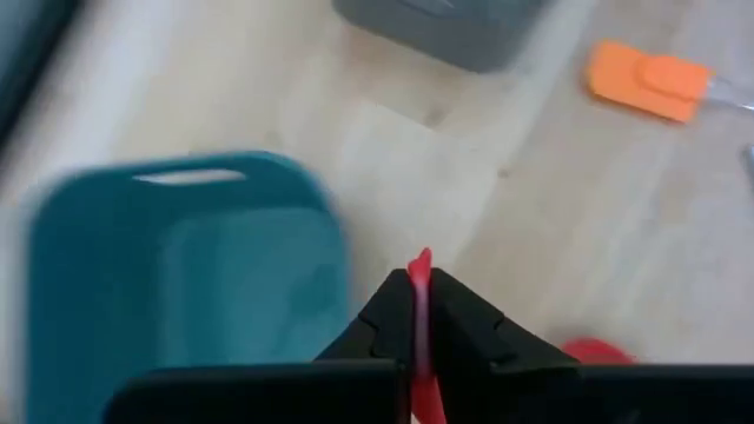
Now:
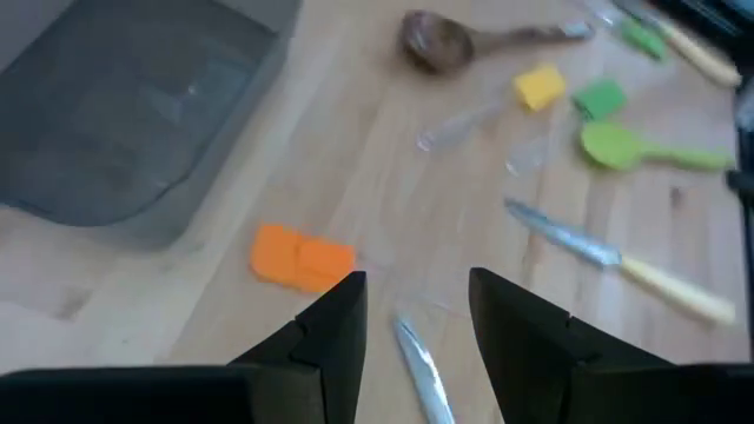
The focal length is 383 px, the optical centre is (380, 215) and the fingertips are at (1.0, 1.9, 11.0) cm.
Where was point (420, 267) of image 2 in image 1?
out of view
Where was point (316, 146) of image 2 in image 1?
out of view
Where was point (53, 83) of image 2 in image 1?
out of view
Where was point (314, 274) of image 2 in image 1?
[660, 94]
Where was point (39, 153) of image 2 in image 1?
out of view
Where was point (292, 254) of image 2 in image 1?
[634, 73]
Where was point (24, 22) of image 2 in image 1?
out of view
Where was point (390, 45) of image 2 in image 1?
out of view
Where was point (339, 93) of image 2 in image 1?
out of view
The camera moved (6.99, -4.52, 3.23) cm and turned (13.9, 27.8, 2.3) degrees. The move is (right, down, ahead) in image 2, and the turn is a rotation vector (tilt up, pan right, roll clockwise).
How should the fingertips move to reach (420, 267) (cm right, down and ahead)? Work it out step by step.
Same point in image 1: out of view, so can't triangulate
Estimated depth ≈ 24.6 cm
Right of the camera = (x - centre x) · depth / focal length = (420 - 380) · 24.6 / 383 = 2.6 cm
Down from the camera = (y - centre y) · depth / focal length = (267 - 215) · 24.6 / 383 = 3.3 cm
From the fingertips = (right, down, depth) - fingertips = (2.6, 3.3, 24.6) - (1.0, 1.9, 11.0) = (1.6, 1.4, 13.6) cm
Between the fingers? no
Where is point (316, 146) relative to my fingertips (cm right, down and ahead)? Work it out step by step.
Same point in image 1: out of view, so can't triangulate
Estimated depth ≈ 24.9 cm
Right of the camera = (x - centre x) · depth / focal length = (316 - 380) · 24.9 / 383 = -4.2 cm
Down from the camera = (y - centre y) · depth / focal length = (146 - 215) · 24.9 / 383 = -4.5 cm
From the fingertips = (right, down, depth) - fingertips = (-4.2, -4.5, 24.9) - (1.0, 1.9, 11.0) = (-5.2, -6.4, 13.9) cm
Between the fingers? no
